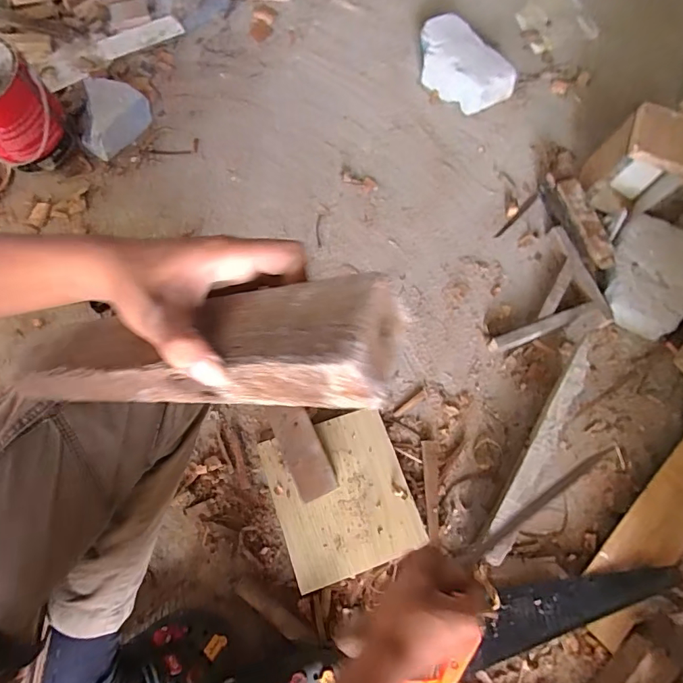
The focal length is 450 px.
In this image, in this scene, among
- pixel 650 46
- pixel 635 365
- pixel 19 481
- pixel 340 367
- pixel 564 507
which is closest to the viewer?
pixel 340 367

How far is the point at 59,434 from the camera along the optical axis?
15.47 inches

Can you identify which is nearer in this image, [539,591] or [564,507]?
[539,591]

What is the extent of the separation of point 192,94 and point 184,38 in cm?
12.9

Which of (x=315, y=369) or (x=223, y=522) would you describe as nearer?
(x=315, y=369)

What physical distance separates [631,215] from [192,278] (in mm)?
903

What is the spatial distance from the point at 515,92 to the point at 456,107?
0.14 metres

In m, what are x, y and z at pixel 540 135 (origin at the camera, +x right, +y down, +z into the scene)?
(0.408, -0.426, 1.017)

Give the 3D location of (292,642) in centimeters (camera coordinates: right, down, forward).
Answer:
(-6.9, 41.8, 58.7)

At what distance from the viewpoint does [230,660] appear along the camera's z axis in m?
0.56

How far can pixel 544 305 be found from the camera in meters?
0.85

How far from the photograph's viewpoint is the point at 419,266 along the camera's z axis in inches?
34.05

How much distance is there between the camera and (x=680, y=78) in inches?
43.54

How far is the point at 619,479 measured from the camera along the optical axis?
766mm

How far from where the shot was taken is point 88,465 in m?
0.40

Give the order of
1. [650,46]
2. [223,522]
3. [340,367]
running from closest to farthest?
1. [340,367]
2. [223,522]
3. [650,46]

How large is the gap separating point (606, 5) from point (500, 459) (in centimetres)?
111.6

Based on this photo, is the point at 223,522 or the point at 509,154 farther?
the point at 509,154

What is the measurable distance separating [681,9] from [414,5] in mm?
640

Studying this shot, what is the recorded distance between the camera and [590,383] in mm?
821

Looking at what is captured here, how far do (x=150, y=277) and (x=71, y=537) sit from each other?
0.31 meters

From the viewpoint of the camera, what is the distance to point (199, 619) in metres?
0.58

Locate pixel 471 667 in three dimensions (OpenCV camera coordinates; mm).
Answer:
(176, 453, 612)
